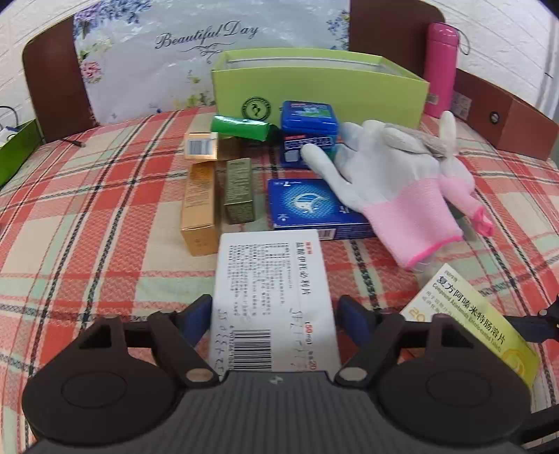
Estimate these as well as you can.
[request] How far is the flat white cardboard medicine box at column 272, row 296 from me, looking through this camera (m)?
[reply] 0.135 meters
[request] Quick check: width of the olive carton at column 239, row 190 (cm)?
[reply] 2.3 centimeters
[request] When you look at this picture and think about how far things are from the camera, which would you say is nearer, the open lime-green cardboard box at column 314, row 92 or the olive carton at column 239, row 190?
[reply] The olive carton
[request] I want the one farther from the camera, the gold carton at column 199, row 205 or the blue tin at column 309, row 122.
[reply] The blue tin
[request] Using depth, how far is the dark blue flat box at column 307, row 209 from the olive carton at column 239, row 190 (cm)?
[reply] 5.6 centimeters
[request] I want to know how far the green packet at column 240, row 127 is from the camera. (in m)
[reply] 0.239 meters
